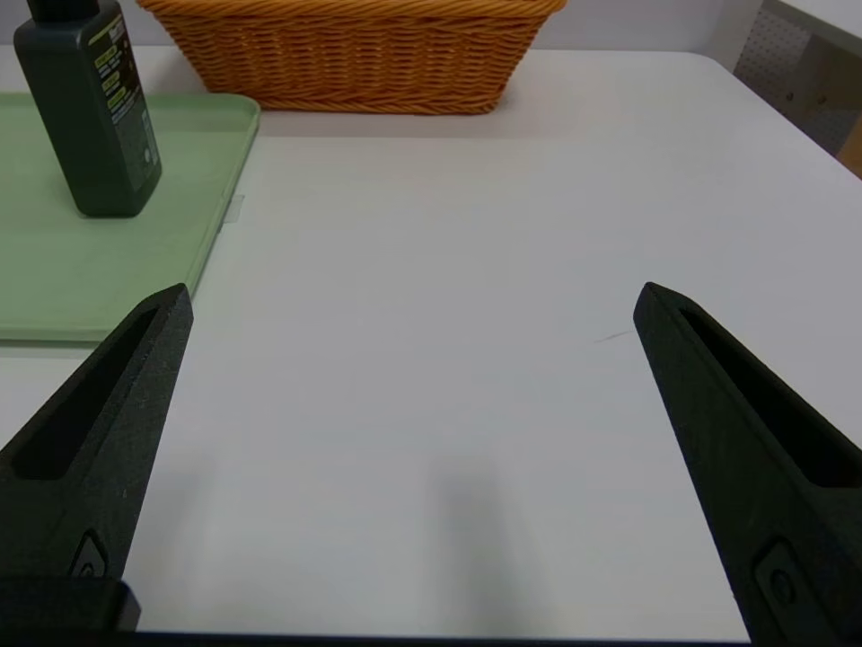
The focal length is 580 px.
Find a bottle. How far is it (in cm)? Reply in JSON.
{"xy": [71, 43], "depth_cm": 27.1}
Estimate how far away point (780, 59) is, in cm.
78.8
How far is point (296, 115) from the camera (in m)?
0.455
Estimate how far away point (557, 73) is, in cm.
52.3
